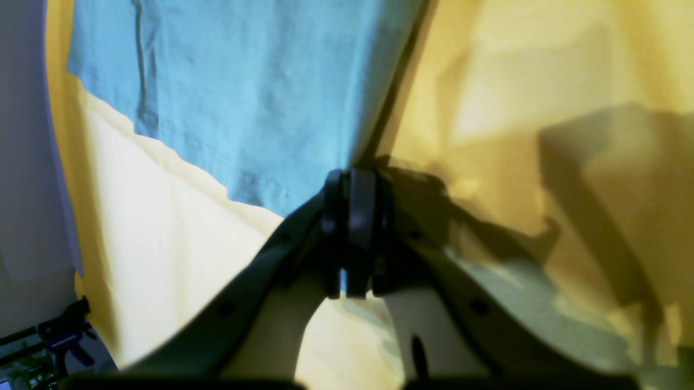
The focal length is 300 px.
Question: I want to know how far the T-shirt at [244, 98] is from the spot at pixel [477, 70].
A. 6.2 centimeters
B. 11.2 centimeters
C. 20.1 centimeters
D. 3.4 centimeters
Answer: B.

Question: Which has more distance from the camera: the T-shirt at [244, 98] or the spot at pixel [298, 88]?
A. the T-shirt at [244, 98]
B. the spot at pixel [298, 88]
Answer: A.

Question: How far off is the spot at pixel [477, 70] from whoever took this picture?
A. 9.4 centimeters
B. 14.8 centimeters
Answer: A.

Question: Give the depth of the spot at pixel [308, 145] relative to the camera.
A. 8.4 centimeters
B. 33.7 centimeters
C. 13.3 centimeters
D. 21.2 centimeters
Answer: C.

